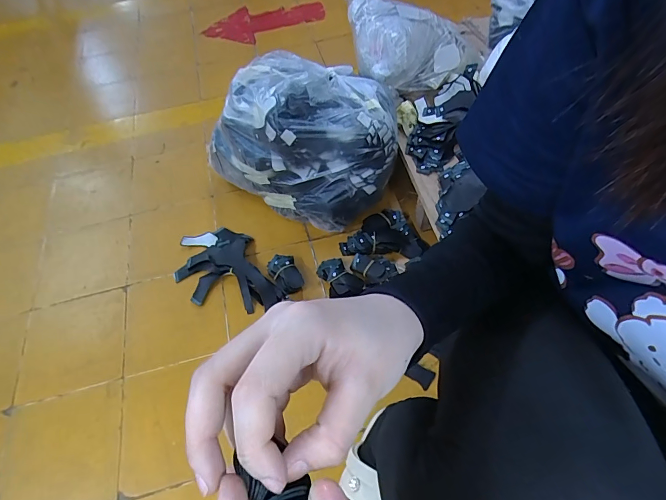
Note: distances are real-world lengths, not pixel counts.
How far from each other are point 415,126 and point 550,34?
63.7 centimetres

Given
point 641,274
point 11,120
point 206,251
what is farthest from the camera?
point 11,120

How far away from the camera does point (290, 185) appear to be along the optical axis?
776 millimetres

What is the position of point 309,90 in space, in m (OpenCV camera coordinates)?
(-0.044, -0.290, 0.703)

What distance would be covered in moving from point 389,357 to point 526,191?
0.622 ft

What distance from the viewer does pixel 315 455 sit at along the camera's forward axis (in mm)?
163

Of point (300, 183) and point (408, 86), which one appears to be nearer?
point (300, 183)

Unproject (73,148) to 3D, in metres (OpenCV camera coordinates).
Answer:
(-0.708, -0.276, 1.056)

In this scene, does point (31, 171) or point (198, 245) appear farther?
point (31, 171)

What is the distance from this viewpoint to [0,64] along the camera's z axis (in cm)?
118.1

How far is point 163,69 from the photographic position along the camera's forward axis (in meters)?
1.101

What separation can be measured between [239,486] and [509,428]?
0.141 meters

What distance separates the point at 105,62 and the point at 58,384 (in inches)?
44.19

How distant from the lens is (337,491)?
0.157 meters

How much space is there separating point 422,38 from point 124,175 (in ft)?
2.664

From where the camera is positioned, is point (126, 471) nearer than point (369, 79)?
Yes

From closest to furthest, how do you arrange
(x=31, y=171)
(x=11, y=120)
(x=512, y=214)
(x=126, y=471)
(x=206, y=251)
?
1. (x=512, y=214)
2. (x=126, y=471)
3. (x=206, y=251)
4. (x=31, y=171)
5. (x=11, y=120)

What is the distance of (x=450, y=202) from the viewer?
711mm

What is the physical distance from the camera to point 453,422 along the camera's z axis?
0.229 meters

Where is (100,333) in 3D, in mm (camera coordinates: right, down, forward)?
(-453, 162, 754)

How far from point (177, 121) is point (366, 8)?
590 mm

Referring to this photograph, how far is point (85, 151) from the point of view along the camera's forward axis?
105.7cm

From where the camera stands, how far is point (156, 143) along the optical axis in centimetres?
104.6
